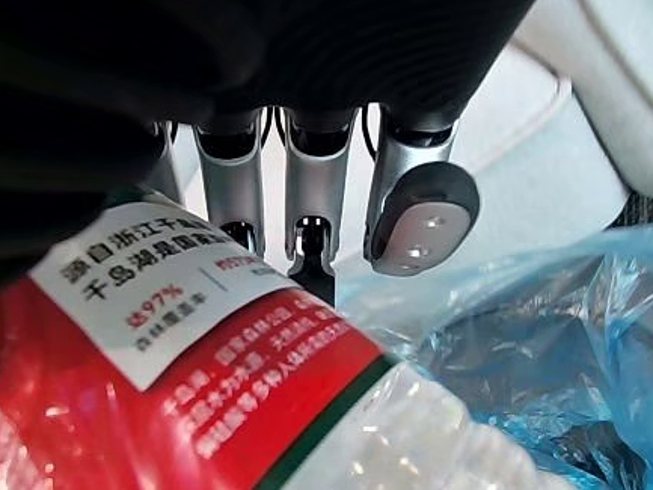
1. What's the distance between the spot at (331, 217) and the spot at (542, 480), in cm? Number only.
8.3
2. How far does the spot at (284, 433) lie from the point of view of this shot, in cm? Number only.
6.0
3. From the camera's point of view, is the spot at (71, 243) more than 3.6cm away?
Yes.
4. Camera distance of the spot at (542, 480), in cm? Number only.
6.8
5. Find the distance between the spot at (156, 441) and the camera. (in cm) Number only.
5.8
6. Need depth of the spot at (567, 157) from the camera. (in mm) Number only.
353
